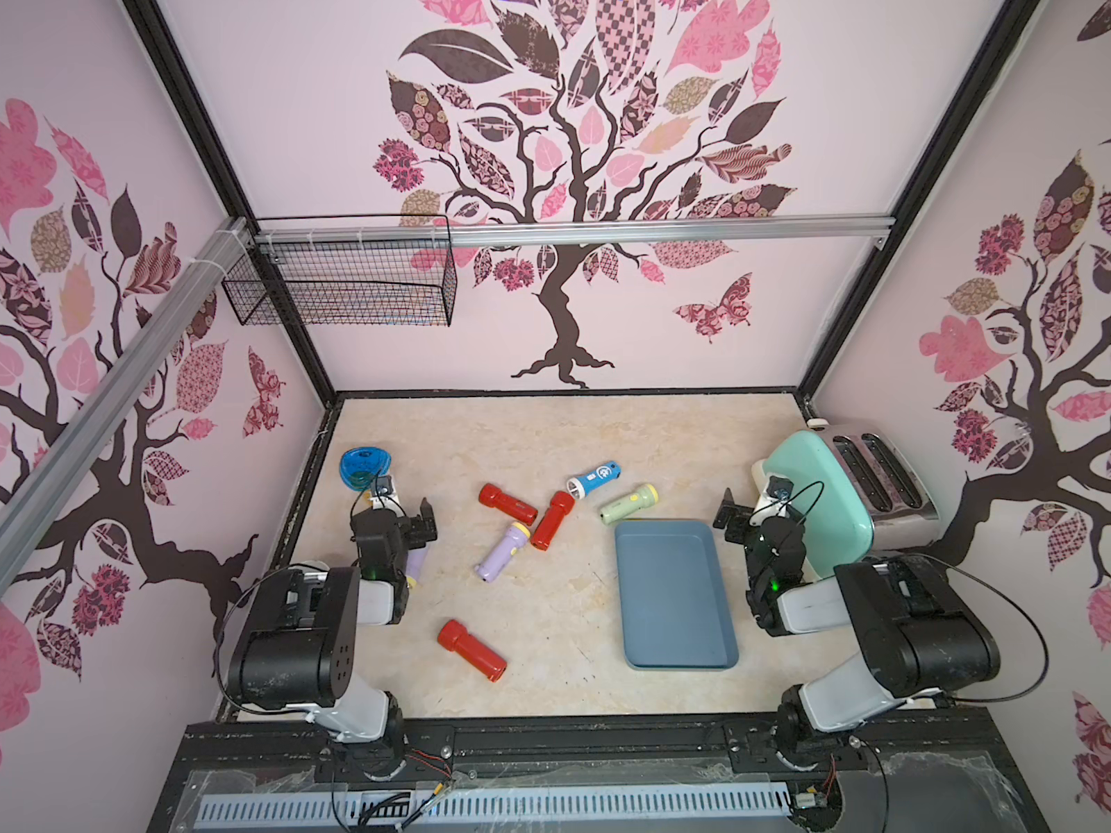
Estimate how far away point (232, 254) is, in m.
0.853
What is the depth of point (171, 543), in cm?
76.4
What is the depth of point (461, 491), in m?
1.067
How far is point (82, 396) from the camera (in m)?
0.609
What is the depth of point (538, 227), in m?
0.961
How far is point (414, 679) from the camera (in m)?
0.823
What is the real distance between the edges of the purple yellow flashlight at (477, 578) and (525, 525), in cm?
12.9
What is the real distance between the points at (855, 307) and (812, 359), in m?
0.174
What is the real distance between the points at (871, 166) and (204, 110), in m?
1.115
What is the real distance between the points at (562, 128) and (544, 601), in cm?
81.1
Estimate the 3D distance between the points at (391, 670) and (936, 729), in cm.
86.7
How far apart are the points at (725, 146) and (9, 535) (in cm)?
108.5
